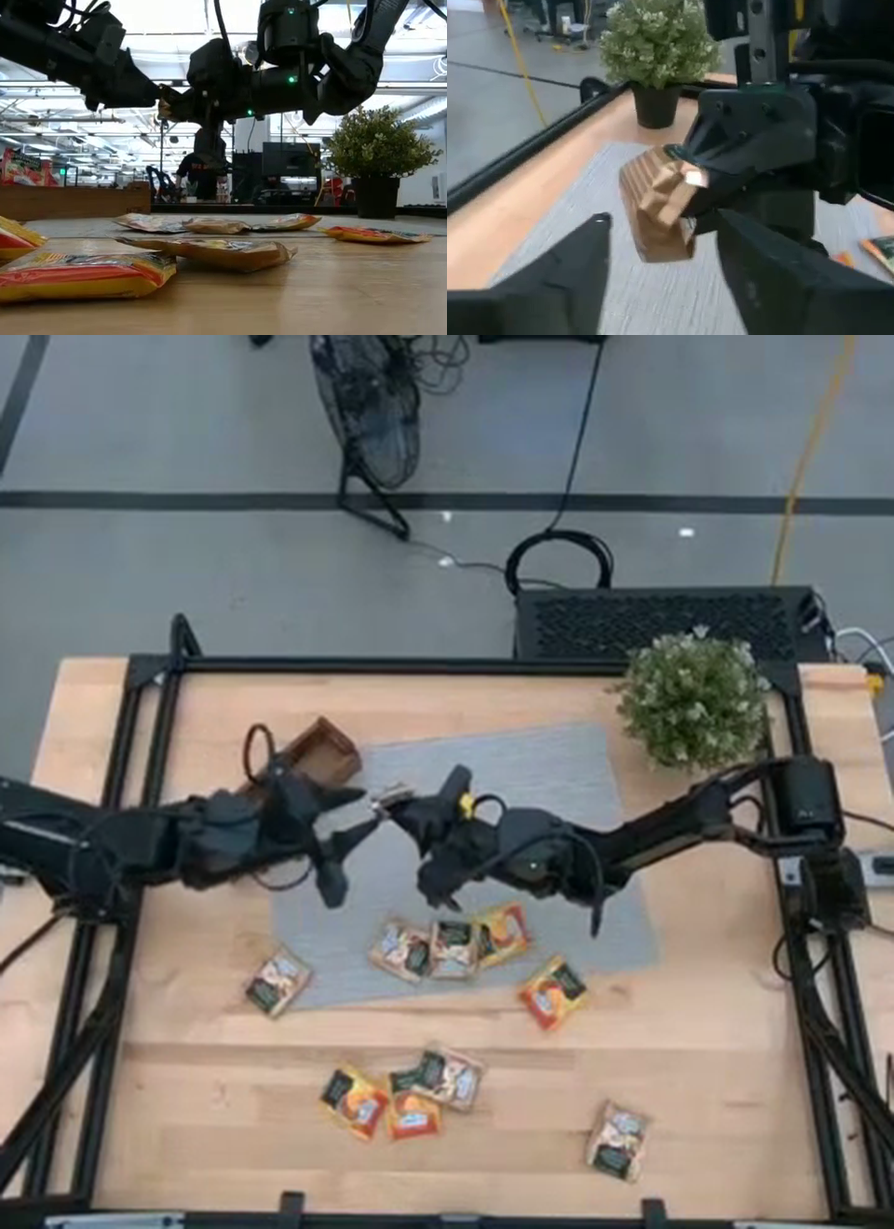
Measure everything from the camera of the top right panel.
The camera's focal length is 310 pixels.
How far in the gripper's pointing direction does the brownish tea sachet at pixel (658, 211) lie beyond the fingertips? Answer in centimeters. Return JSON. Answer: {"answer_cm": 0.9}
